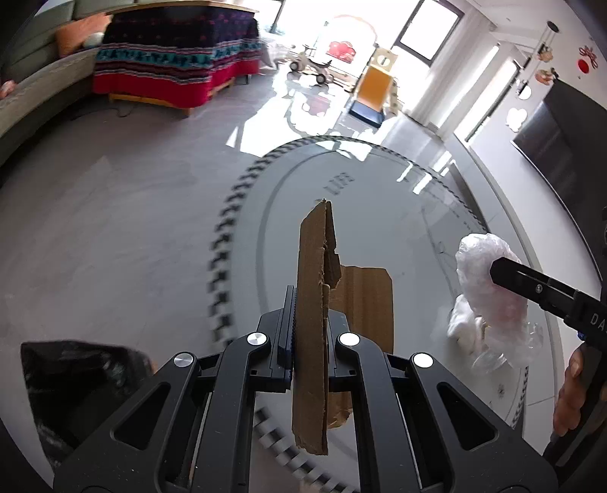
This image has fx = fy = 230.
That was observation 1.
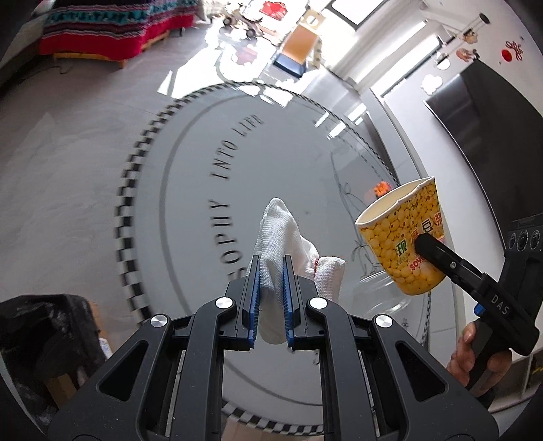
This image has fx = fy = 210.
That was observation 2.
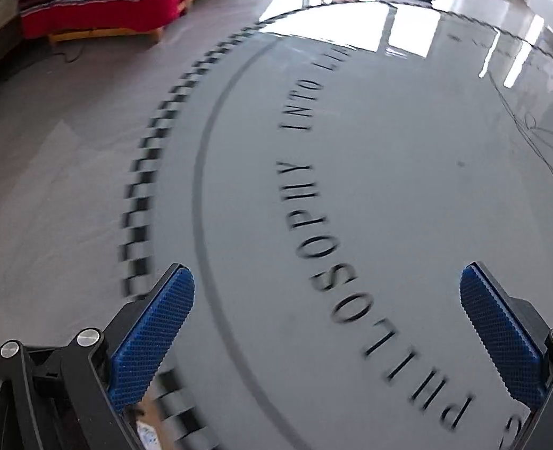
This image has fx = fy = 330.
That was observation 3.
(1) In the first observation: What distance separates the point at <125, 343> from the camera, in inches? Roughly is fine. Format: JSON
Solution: {"result_in": 17}
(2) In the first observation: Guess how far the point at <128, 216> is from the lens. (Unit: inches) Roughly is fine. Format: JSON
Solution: {"result_in": 25}
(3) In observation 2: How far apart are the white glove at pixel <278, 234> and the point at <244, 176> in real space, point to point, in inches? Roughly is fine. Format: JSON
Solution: {"result_in": 7}
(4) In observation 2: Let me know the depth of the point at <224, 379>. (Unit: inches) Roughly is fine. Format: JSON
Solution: {"result_in": 6}
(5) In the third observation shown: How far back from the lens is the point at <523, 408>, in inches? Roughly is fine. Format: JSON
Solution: {"result_in": 5}
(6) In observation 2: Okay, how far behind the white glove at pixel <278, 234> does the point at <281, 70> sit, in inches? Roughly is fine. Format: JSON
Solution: {"result_in": 64}
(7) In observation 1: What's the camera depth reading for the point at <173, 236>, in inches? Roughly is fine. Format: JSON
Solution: {"result_in": 27}
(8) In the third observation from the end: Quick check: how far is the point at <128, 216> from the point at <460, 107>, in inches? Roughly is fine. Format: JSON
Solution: {"result_in": 157}
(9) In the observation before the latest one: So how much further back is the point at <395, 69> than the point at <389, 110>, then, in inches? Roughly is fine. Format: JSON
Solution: {"result_in": 21}
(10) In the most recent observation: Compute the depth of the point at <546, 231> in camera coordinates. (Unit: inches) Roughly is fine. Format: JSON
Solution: {"result_in": 8}
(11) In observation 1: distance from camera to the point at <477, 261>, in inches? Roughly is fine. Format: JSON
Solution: {"result_in": 5}
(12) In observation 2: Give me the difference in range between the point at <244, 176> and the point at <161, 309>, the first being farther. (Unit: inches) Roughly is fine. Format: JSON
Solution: {"result_in": 5}
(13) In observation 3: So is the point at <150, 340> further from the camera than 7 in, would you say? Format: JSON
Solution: {"result": false}
